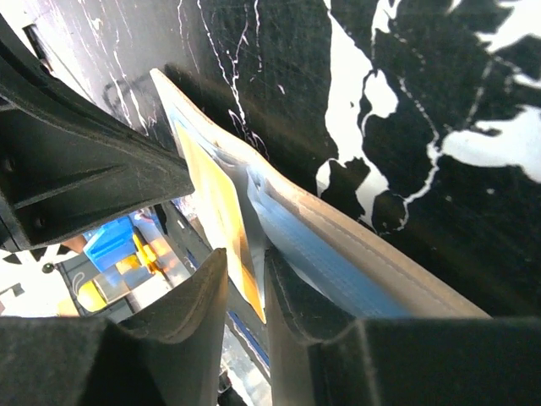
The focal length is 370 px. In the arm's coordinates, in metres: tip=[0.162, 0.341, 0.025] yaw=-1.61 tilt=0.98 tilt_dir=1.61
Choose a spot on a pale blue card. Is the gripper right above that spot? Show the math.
Pale blue card: pixel (313, 254)
Going straight down, the gripper lands at: (244, 253)
Gap right in the picture ≈ 0.030 m
Gap up in the picture ≈ 0.041 m
Picture right, in the arm's axes = (cos(yaw), sin(yaw)) = (cos(-1.61), sin(-1.61)) = (-0.039, -0.999)
Picture up, in the arm's axes = (-sin(yaw), cos(yaw)) = (0.999, -0.039)
Move = gap right · picture right + gap up · picture up = 0.030 · (-0.039, -0.999) + 0.041 · (0.999, -0.039) = (0.040, -0.032) m
Target = tip + move = (0.162, 0.341) + (0.040, -0.032) = (0.202, 0.309) m
Length of the move = √(0.040² + (-0.032)²) = 0.051 m
Lined up (within 0.02 m)? 0.051 ≥ 0.02, so no
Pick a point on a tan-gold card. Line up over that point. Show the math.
Tan-gold card: pixel (215, 203)
Going straight down, the gripper lands at: (244, 253)
Gap right in the picture ≈ -0.019 m
Gap up in the picture ≈ 0.012 m
Picture right, in the arm's axes = (cos(yaw), sin(yaw)) = (cos(-1.61), sin(-1.61)) = (-0.039, -0.999)
Picture up, in the arm's axes = (-sin(yaw), cos(yaw)) = (0.999, -0.039)
Move = gap right · picture right + gap up · picture up = -0.019 · (-0.039, -0.999) + 0.012 · (0.999, -0.039) = (0.013, 0.019) m
Target = tip + move = (0.162, 0.341) + (0.013, 0.019) = (0.175, 0.360) m
Length of the move = √(0.013² + 0.019²) = 0.023 m
Lined up before the move (within 0.02 m)? 0.023 ≥ 0.02, so no
